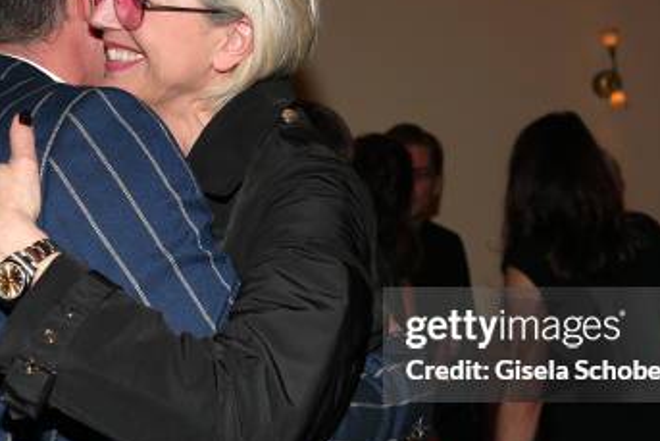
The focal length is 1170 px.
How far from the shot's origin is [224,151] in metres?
1.46

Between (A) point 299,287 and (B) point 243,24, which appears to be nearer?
(A) point 299,287

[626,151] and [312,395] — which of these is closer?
[312,395]

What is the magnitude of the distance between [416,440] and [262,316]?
0.40 metres

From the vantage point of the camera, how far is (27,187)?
47.7 inches

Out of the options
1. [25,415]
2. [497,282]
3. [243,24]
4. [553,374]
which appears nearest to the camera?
[25,415]

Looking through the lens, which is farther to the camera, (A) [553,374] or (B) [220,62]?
(A) [553,374]

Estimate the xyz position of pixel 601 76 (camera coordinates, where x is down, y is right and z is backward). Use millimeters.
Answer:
(-859, 1611, -7040)

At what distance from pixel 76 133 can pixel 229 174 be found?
0.23 m

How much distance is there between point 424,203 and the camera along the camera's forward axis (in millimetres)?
4980

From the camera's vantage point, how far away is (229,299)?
1.28 metres

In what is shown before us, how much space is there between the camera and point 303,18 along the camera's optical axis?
158 cm

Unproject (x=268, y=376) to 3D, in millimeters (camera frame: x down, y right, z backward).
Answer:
(154, -61, -1157)

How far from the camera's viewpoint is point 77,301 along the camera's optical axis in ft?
3.78

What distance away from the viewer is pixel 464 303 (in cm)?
483

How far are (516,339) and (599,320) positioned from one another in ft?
0.83

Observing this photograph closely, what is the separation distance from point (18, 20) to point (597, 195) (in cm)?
238

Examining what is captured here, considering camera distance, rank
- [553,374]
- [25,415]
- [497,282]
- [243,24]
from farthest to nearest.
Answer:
1. [497,282]
2. [553,374]
3. [243,24]
4. [25,415]

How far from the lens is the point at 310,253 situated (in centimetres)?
125

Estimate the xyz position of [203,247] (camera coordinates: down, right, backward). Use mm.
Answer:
(30, -140, -1283)

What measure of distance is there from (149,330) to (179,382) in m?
0.06

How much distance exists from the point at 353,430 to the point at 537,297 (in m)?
2.21

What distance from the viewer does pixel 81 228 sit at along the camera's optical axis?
124 cm
